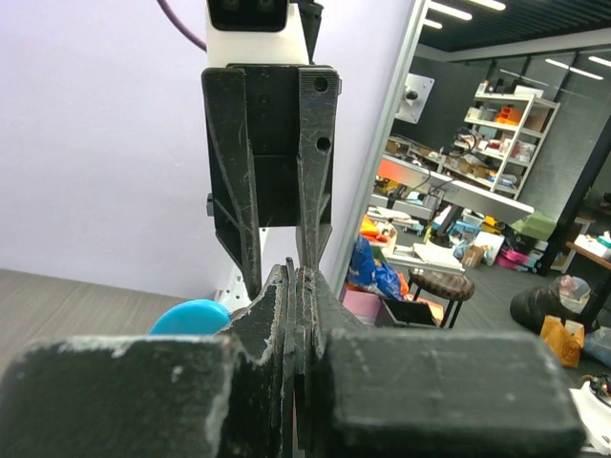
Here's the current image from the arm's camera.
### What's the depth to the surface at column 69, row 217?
82.5 cm

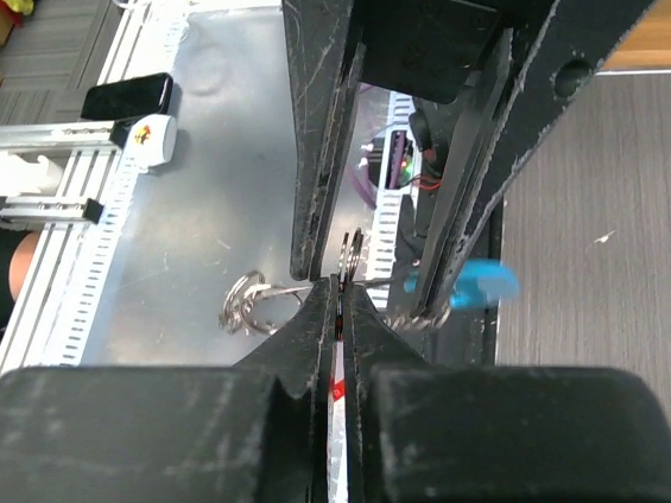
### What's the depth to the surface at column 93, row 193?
64.6 cm

